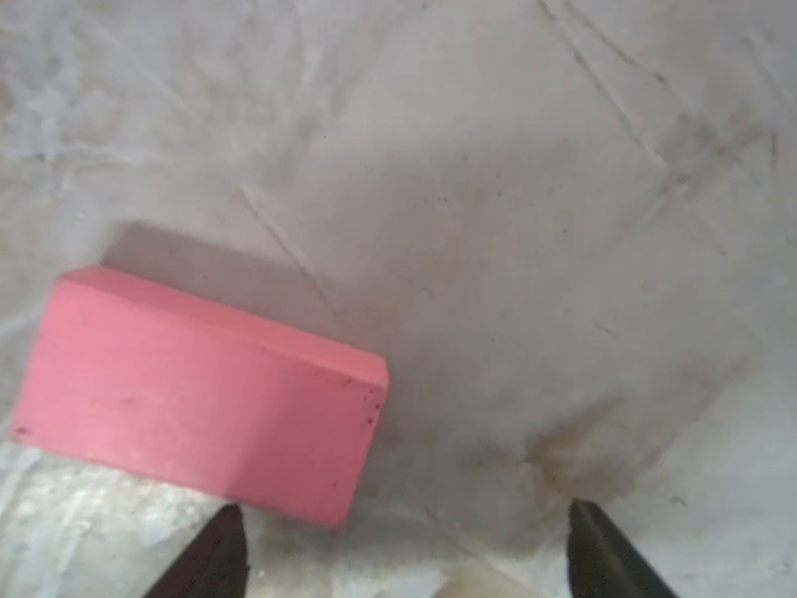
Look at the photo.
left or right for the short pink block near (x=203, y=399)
Hmm, left.

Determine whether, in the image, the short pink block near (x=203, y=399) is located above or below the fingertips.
In the image, the short pink block near (x=203, y=399) is above the fingertips.

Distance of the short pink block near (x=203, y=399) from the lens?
Close to 88 millimetres.

